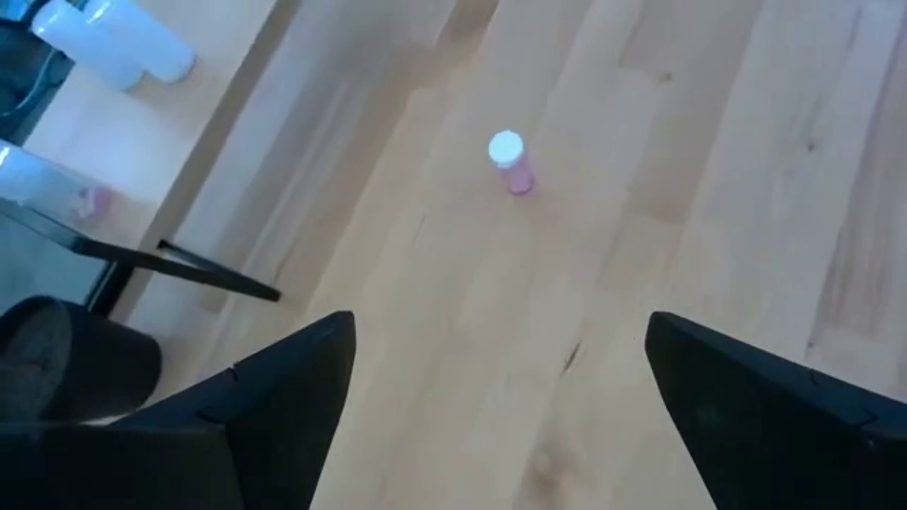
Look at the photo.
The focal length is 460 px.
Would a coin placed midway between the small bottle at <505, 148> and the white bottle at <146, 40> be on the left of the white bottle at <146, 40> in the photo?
no
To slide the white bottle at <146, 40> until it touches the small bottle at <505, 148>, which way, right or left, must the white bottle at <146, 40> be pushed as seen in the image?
right
